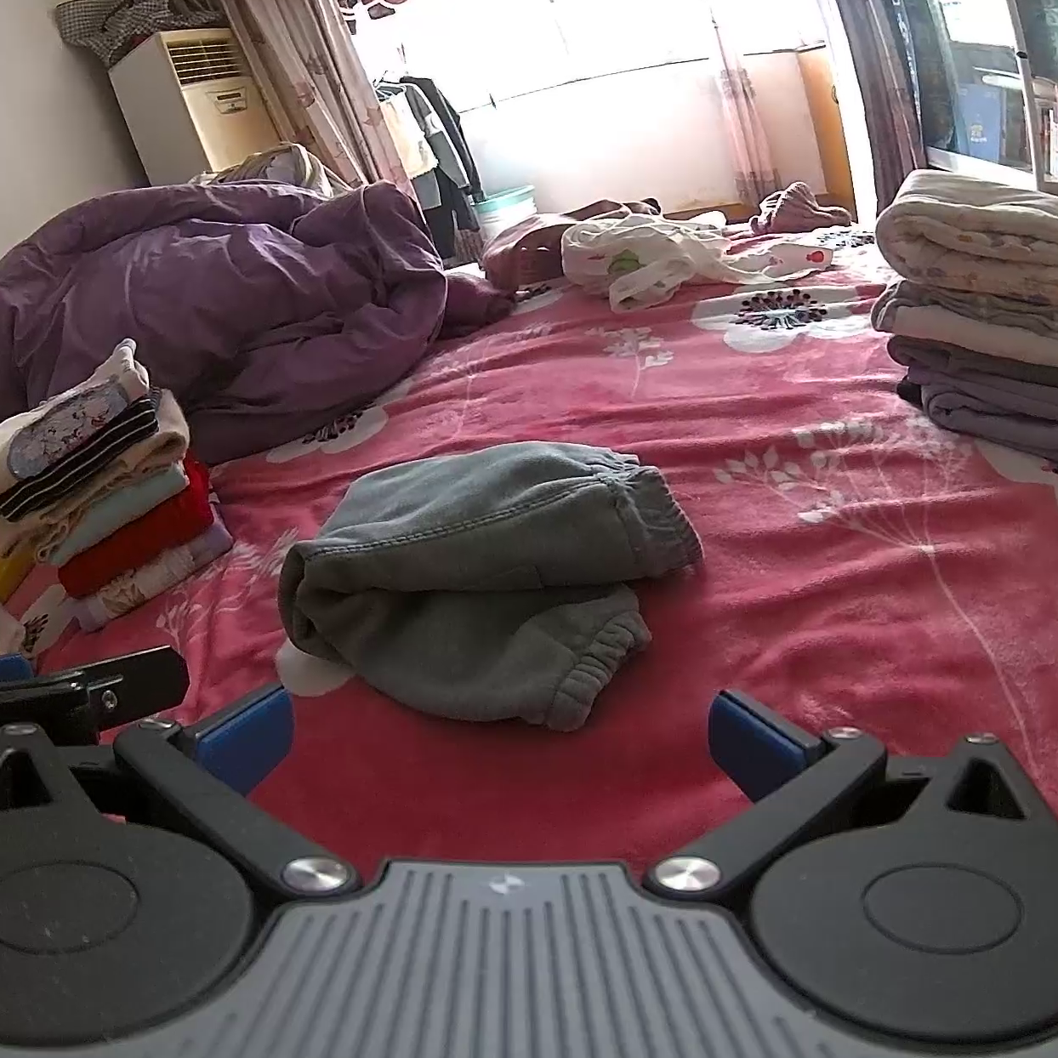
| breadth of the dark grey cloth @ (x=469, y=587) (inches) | 8.9 |
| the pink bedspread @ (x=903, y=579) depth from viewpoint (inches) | 12.9 |
